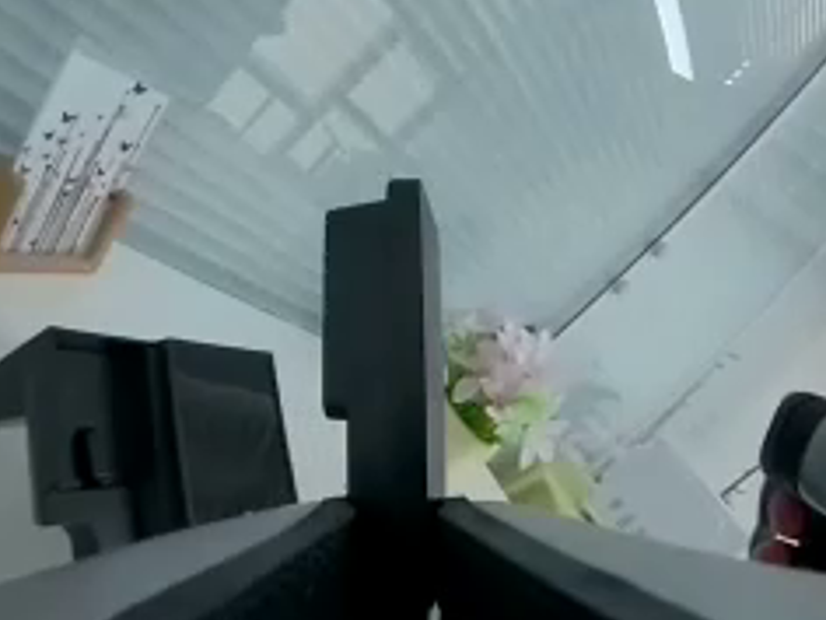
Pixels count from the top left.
1. What is the maximum extent of the flat black handset in centimetres? Answer in a sentence.
A ruler laid along the flat black handset would read about 6.7cm.
2. Which of the flat black handset and the card holder is at the greater distance from the camera? Answer in a sentence.
Between the flat black handset and the card holder, the more distant from the lens is the card holder.
3. How much is the width of the flat black handset in centimetres? Answer in a sentence.
The span of the flat black handset from edge to edge is 2.6cm.
